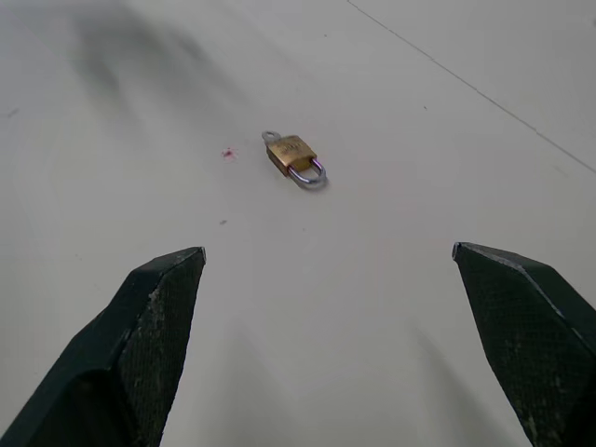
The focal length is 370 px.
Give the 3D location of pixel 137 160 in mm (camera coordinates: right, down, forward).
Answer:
(-91, -37, 215)

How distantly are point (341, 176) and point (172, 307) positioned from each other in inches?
6.08

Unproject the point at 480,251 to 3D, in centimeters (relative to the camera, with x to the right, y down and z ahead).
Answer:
(4.6, 0.7, 9.0)

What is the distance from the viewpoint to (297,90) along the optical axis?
0.269m

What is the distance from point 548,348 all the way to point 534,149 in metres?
0.227

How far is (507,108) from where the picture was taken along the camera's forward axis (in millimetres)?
274

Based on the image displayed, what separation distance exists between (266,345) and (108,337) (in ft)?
0.251

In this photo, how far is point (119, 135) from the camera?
8.98 inches

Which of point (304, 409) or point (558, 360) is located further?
point (304, 409)

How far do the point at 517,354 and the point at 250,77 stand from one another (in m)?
0.257

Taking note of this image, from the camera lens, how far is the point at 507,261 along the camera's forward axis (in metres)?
0.078

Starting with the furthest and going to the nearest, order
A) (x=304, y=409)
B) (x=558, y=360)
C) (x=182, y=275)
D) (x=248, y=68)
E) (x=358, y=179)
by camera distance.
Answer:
(x=248, y=68), (x=358, y=179), (x=304, y=409), (x=182, y=275), (x=558, y=360)

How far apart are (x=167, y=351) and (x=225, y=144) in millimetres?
171

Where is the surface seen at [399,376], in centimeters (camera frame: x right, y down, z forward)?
(3.6, 5.2, 12.5)

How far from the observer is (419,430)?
4.40 inches

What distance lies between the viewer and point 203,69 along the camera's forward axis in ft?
0.922

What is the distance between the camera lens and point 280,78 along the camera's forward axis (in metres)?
0.279

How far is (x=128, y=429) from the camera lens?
61 millimetres

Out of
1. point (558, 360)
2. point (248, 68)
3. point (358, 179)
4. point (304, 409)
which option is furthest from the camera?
point (248, 68)

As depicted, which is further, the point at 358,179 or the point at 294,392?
the point at 358,179

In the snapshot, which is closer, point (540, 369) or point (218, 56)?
point (540, 369)

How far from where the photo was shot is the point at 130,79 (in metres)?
0.267

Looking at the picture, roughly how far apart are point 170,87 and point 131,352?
9.58 inches
